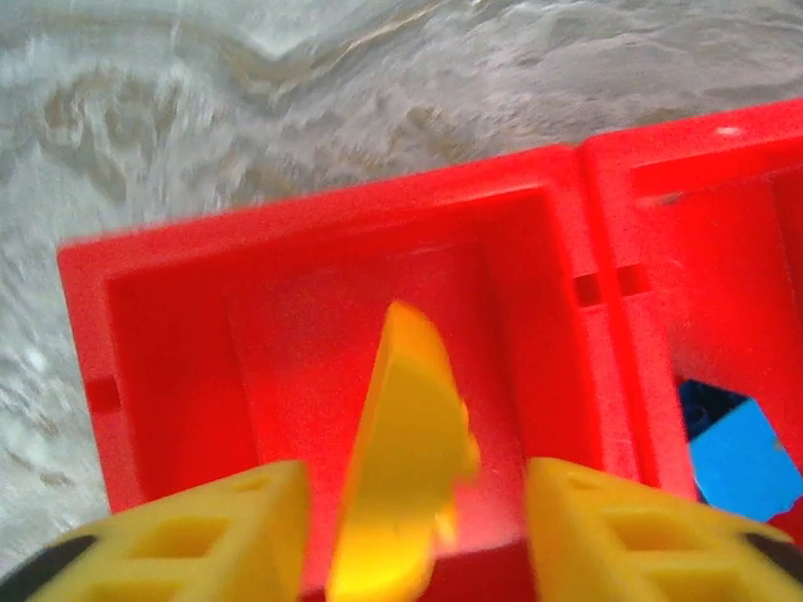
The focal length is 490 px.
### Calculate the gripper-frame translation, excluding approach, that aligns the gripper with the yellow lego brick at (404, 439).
I'd say 0.2 centimeters left and 0.9 centimeters up.

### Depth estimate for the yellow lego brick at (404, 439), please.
Around 9.2 centimeters.

